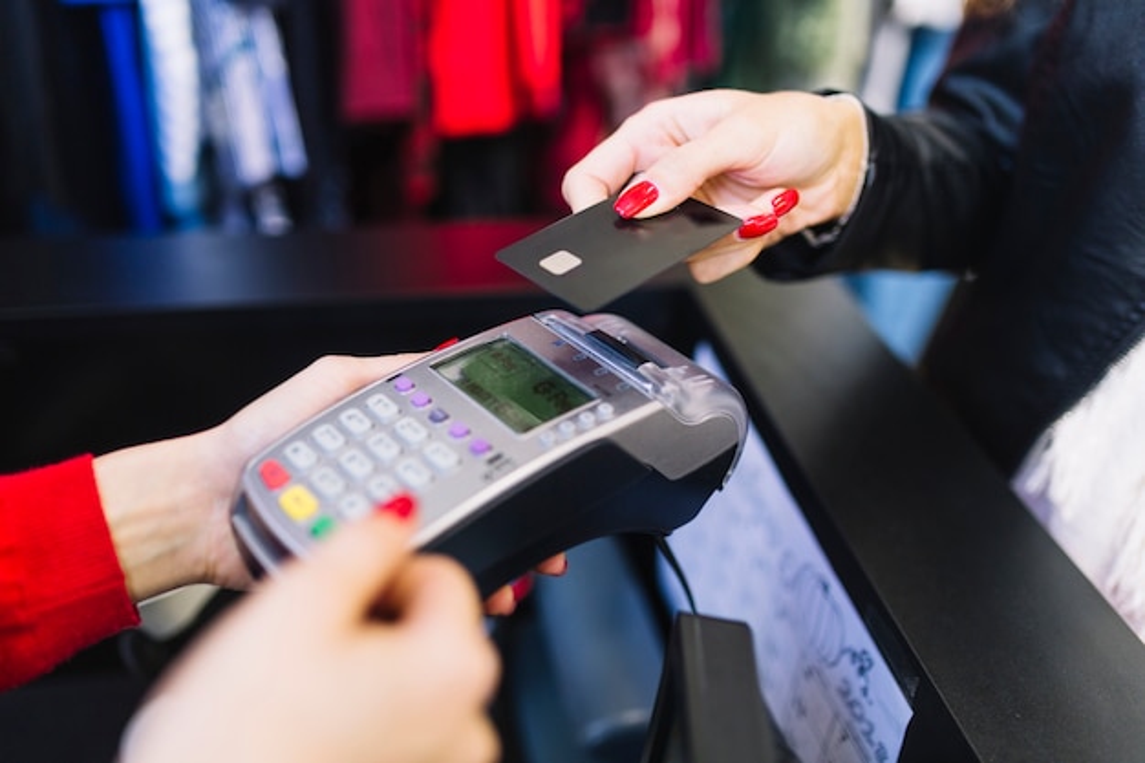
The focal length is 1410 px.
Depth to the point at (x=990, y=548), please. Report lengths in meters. 0.520
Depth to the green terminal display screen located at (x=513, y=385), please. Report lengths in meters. 0.465
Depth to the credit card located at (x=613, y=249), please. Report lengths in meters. 0.459
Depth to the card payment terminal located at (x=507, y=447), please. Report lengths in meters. 0.433
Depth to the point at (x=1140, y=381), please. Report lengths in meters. 0.521
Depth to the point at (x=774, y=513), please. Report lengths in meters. 0.589
